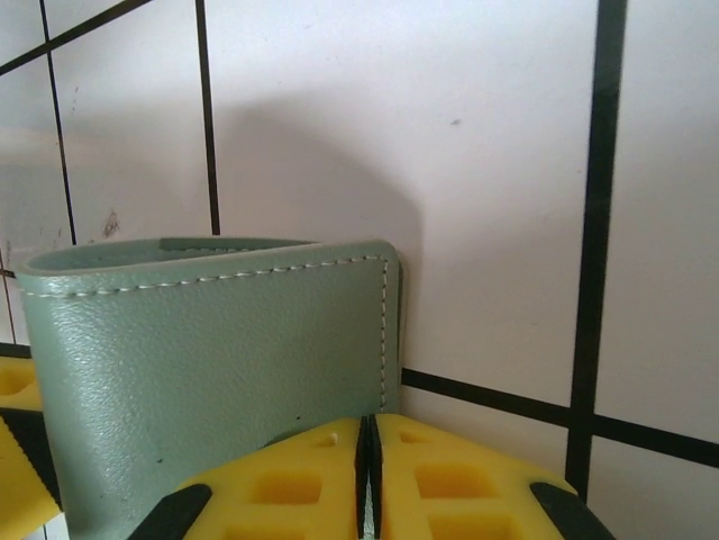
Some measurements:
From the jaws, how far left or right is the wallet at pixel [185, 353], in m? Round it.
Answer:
left: 0.03 m
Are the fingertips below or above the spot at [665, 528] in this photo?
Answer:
above
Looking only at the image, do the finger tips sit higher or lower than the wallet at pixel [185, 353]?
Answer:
lower
